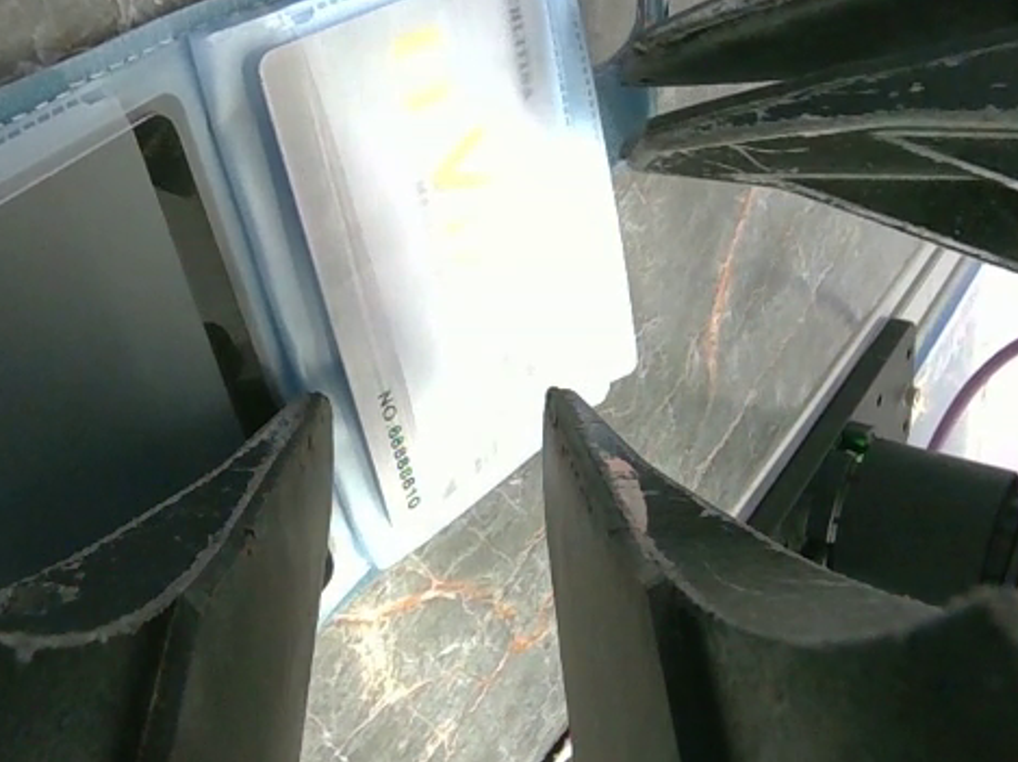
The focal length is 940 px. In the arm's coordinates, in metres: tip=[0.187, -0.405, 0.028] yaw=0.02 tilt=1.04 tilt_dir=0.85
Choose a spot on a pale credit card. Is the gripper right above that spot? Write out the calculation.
Pale credit card: at (467, 207)
Where the gripper would land: (392, 402)
Offset right in the picture: about 0.014 m
Offset up in the picture: about 0.032 m
Picture right, in the arm's axes = (cos(yaw), sin(yaw)) = (cos(0.02), sin(0.02)) = (1.000, 0.020)
Picture up, in the arm's axes = (-sin(yaw), cos(yaw)) = (-0.020, 1.000)
Move = offset right * picture right + offset up * picture up = 0.014 * (1.000, 0.020) + 0.032 * (-0.020, 1.000) = (0.013, 0.032) m
New position = tip + move = (0.187, -0.405) + (0.013, 0.032) = (0.200, -0.373) m
Distance to move = sqrt(0.013^2 + 0.032^2) = 0.035 m
Lined up (within 0.02 m)? 0.035 >= 0.02, so no
